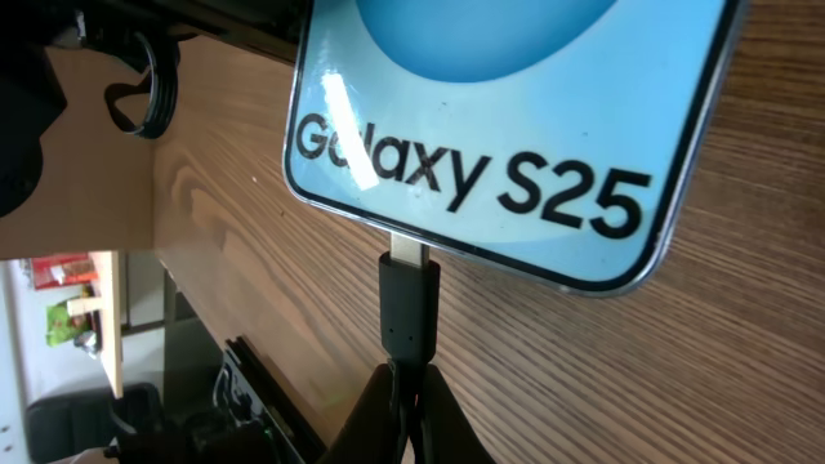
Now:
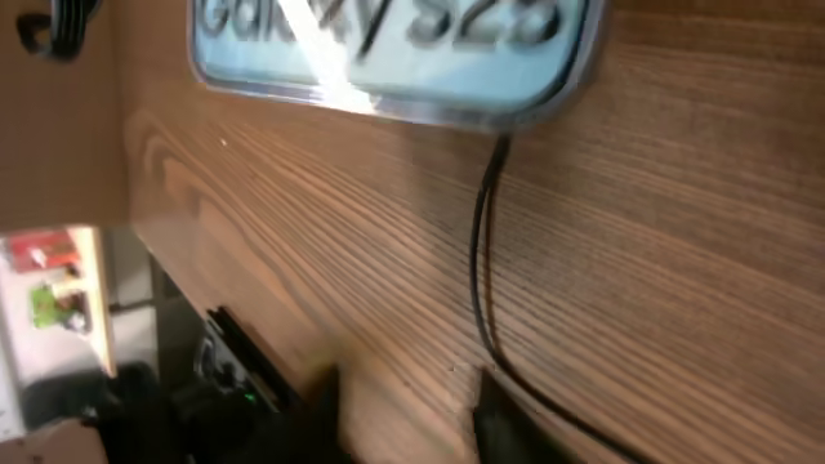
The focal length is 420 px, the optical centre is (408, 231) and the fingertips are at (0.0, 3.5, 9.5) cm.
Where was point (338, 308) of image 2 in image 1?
[360, 347]
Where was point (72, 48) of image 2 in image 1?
[160, 129]
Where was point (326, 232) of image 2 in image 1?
[352, 272]
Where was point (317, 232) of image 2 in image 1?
[343, 272]
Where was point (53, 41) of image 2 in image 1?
[145, 123]
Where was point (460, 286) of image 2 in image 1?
[486, 334]
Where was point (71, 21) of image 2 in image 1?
[163, 107]
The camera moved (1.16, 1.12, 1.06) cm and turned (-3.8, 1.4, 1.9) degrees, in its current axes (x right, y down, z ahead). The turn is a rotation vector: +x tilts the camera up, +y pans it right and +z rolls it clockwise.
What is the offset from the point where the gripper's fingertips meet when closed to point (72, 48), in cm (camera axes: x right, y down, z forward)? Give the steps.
In image 1: (160, 129)
Lens distortion: small
Without the rotation = (160, 129) rotated by (3.8, -1.4, -1.9) degrees = (137, 106)
Shift in x = 137 − 72 = 65 px
Pixels from centre = 137 − 408 = -271 px
Depth = (focal length × move right − pixels from centre × move ahead) / shift = (420 × 1.16 − (-271) × 1.06) / 65 = (487.2 − (-287.26)) / 65 = 774.46 / 65 = 11.9 cm
Right of the camera ≈ -9.7 cm
Down from the camera ≈ -5.3 cm
From the fingertips = (right, down, depth) − fingertips = (-9.7, -5.3, 11.9) − (0.0, 3.5, 9.5) = (-9.7, -8.8, 2.4) cm
If I closed now, would that point be between the fingertips? no
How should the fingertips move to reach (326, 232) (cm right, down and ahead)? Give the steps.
In image 1: (352, 272)
Lens distortion: small
Without the rotation = (352, 272) rotated by (3.8, -1.4, -1.9) degrees = (343, 246)
Shift in x = 343 − 326 = 17 px
Pixels from centre = 343 − 408 = -65 px
Depth = (focal length × move right − pixels from centre × move ahead) / shift = (420 × 1.16 − (-65) × 1.06) / 17 = (487.2 − (-68.9)) / 17 = 556.1 / 17 = 32.7 cm
Right of the camera = (x − centre x) × depth / focal length = (326 − 408) × 32.7 / 420 = -6.4 cm
Down from the camera = (y − centre y) × depth / focal length = (232 − 231) × 32.7 / 420 = 0.1 cm
From the fingertips = (right, down, depth) − fingertips = (-6.4, 0.1, 32.7) − (0.0, 3.5, 9.5) = (-6.4, -3.4, 23.2) cm
If I closed now, would that point be between the fingertips? no
